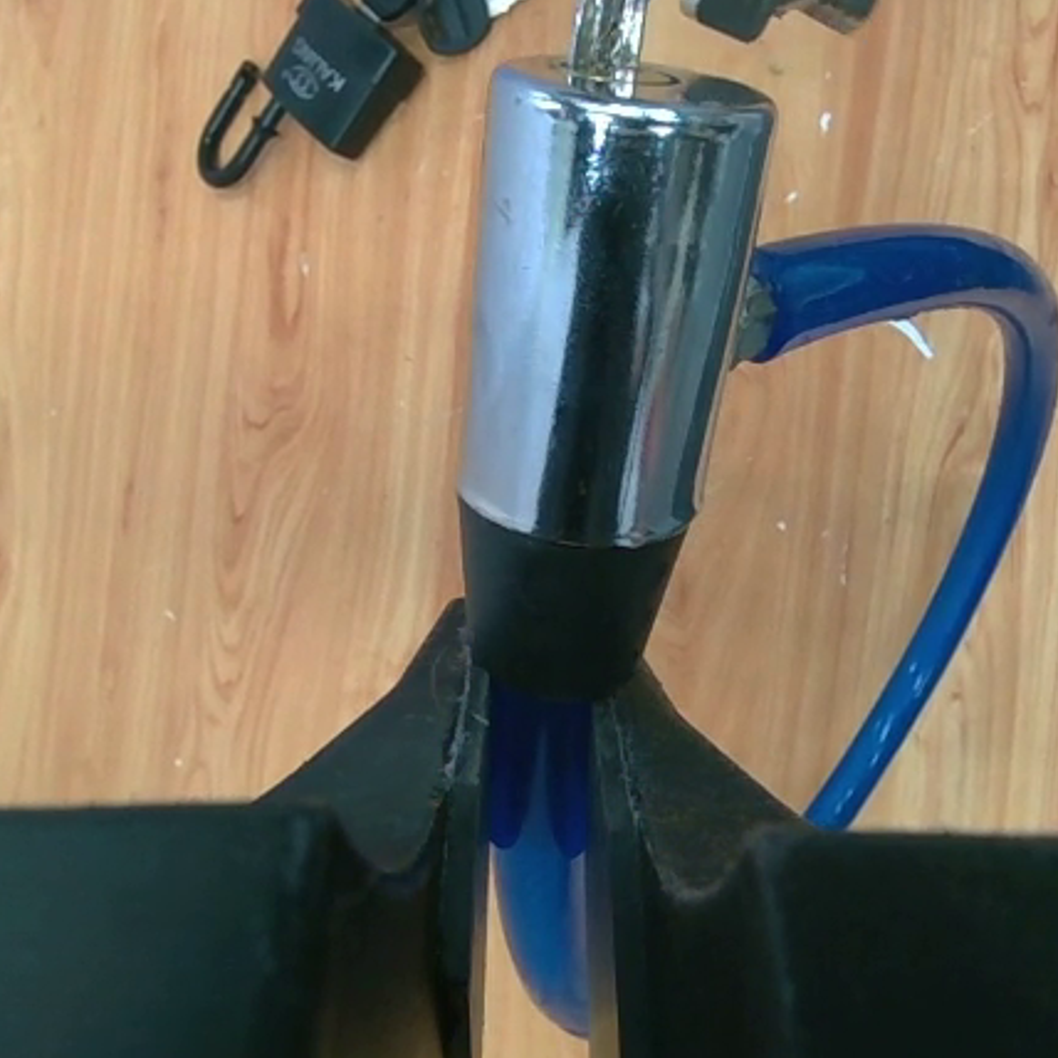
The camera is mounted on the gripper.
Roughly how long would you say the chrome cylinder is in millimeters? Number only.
40
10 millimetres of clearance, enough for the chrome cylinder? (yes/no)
No.
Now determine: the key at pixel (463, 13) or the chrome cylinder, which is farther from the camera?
key
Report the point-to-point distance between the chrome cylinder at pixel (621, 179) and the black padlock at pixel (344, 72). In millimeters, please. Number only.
371
